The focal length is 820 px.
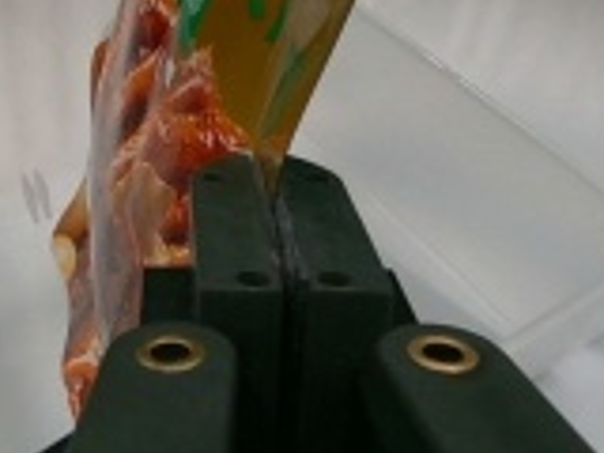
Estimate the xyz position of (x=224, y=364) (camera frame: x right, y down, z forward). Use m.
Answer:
(-0.007, 0.012, 0.071)

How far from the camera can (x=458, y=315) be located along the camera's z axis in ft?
0.848

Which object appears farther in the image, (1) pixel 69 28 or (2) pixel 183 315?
(1) pixel 69 28

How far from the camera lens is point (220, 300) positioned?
8.0 cm

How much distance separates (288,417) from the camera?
0.084 metres

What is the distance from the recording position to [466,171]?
276mm

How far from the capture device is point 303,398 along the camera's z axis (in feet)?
0.266

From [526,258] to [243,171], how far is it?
18.2 cm

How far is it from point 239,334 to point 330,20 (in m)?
0.063

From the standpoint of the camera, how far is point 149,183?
14.6 cm

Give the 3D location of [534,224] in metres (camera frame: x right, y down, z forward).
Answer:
(0.073, -0.001, 0.276)

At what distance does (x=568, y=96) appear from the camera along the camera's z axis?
0.268 meters

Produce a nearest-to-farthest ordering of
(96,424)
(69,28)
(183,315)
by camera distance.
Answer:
(96,424) → (183,315) → (69,28)

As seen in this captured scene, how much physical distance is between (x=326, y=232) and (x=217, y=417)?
0.033 m

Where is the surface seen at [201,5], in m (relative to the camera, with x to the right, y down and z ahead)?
(-0.016, -0.035, 0.128)

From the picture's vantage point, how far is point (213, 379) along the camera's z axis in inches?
2.70

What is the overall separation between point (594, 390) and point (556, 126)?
0.085 metres

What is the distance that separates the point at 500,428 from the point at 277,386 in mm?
25

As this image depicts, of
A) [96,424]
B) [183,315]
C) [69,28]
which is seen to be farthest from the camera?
[69,28]

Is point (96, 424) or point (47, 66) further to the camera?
point (47, 66)

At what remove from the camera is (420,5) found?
0.293 meters
